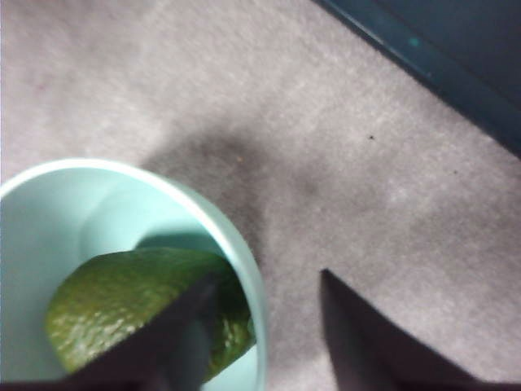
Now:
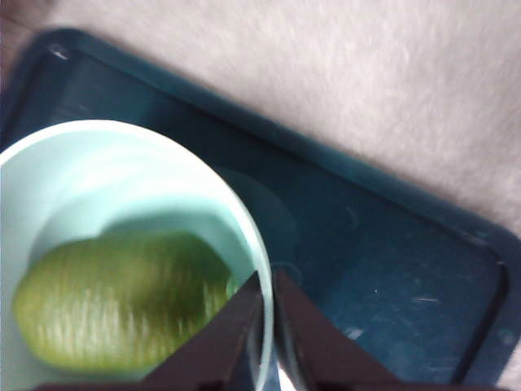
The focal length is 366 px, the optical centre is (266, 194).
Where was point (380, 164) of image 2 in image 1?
out of view
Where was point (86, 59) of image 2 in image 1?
out of view
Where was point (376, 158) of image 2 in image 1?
out of view
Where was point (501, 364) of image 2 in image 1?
out of view
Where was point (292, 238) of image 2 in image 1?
out of view
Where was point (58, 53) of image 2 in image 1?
out of view
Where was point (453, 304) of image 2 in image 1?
out of view
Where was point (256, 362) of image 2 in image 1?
on the gripper
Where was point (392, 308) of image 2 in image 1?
out of view
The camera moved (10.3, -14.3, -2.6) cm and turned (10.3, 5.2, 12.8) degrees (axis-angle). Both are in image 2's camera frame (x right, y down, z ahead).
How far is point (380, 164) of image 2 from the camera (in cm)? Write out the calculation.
In image 1: out of view, so can't triangulate
Estimated depth ≈ 16.8 cm
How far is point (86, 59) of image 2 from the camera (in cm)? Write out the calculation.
In image 1: out of view, so can't triangulate
Estimated depth ≈ 19.1 cm
